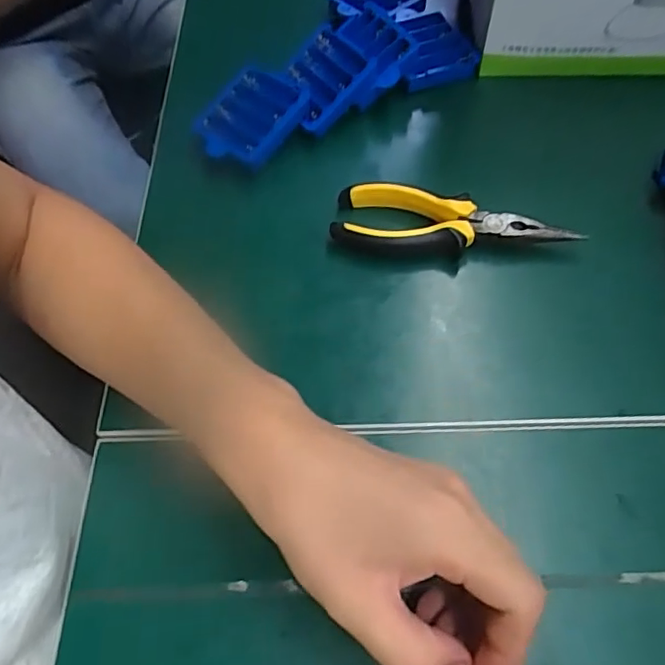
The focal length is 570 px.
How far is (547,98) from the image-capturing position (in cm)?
44.2

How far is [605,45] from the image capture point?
425mm

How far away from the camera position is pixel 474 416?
12.48 inches

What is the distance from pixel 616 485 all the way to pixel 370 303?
169mm

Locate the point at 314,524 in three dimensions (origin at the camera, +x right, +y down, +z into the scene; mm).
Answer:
(-7, 74, 219)

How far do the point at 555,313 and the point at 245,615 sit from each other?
251 millimetres

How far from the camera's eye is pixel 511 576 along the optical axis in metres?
0.205

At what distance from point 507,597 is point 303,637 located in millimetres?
112

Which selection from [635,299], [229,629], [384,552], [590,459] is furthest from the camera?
[635,299]

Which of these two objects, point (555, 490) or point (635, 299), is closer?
point (555, 490)

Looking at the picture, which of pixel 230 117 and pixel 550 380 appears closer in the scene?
pixel 550 380

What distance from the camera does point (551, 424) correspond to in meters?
0.314

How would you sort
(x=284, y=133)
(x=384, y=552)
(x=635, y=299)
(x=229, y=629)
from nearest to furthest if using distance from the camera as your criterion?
(x=384, y=552) → (x=229, y=629) → (x=635, y=299) → (x=284, y=133)

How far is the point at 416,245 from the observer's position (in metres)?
0.365

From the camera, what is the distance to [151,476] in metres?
0.312

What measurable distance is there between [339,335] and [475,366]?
84mm

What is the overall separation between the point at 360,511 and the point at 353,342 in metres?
0.146

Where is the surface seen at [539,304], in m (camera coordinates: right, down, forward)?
(0.133, -0.018, 0.363)

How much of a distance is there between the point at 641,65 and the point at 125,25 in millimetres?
734

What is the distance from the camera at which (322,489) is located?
0.222m

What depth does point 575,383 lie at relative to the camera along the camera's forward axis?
329 mm

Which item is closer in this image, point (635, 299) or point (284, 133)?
point (635, 299)

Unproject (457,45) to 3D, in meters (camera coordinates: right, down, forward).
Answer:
(0.100, -0.230, 0.455)
